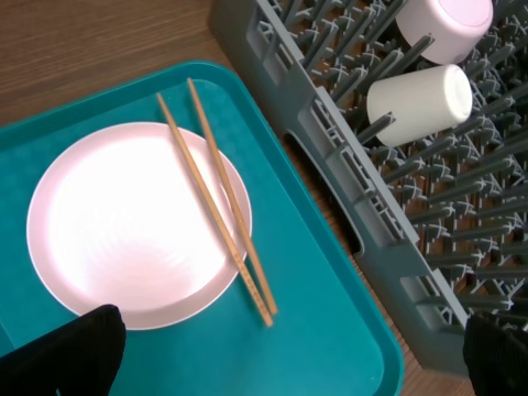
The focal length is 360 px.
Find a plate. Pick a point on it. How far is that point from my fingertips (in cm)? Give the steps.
Where the fingertips would meet: pixel (292, 325), depth ≈ 9.5 cm
Plate: pixel (127, 249), depth ≈ 32.3 cm
Forward = object depth - fingertip depth = 32.3 - 9.5 = 22.8 cm
Right of the fingertips ≈ -15.2 cm
Down from the fingertips ≈ 1.2 cm
Total distance = √(forward² + right² + down²) = √(22.8² + (-15.2)² + 1.2²) = 27.4 cm
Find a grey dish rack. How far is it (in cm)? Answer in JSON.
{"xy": [494, 209], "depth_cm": 43.3}
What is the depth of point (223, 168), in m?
0.342
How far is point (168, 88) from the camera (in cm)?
37.1
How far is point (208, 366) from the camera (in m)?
0.326
